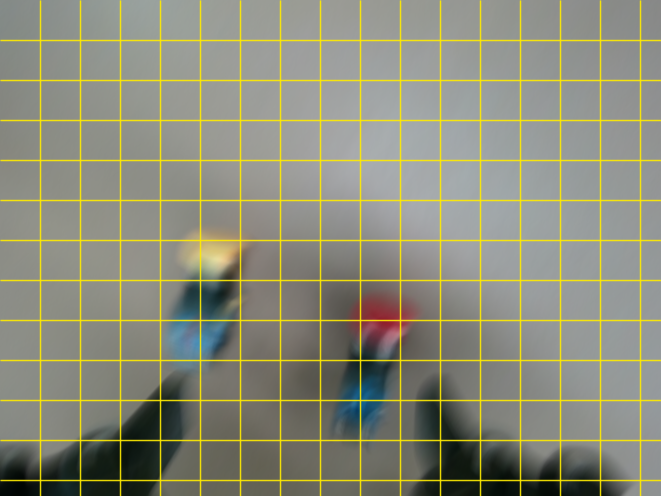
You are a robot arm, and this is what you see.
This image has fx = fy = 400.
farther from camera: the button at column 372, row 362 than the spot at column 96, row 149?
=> nope
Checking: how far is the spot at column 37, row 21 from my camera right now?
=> 30.2 cm
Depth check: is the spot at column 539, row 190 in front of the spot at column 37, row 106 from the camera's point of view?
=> yep
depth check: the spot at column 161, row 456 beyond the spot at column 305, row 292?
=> nope
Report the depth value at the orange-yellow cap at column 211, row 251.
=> 26.2 cm
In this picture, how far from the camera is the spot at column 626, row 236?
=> 24.8 cm
